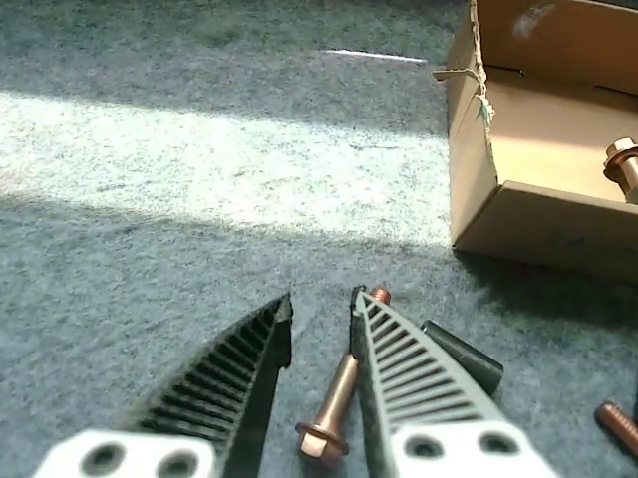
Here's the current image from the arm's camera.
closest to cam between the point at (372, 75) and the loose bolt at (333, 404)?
The loose bolt at (333, 404).

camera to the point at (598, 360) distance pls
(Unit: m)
0.199 m.

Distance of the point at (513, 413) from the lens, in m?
0.182 m.

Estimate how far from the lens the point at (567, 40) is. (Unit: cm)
27.5 cm.

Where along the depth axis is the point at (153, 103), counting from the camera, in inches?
9.9 in.

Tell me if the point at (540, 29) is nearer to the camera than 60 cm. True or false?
True.

